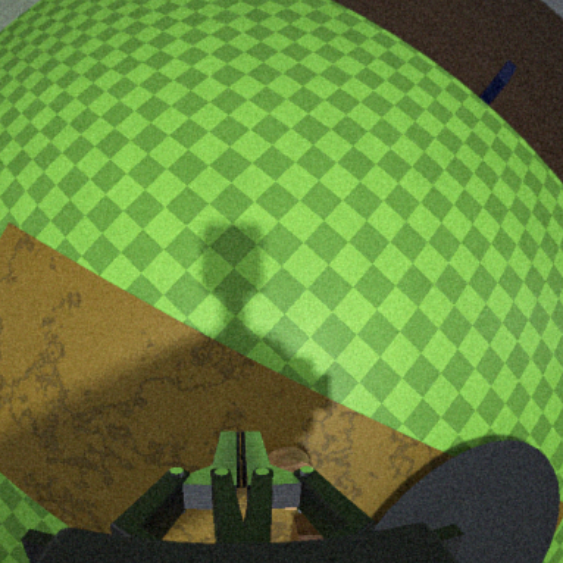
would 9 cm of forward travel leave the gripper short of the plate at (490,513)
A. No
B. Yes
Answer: A.
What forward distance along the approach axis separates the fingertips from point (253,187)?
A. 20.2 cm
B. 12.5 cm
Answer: B.
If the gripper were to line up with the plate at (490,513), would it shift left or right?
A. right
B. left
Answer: A.
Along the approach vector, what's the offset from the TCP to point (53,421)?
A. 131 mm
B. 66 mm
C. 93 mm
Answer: C.
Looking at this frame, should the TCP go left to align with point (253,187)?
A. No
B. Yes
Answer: A.
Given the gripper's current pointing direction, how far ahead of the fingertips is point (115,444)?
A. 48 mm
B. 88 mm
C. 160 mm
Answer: B.
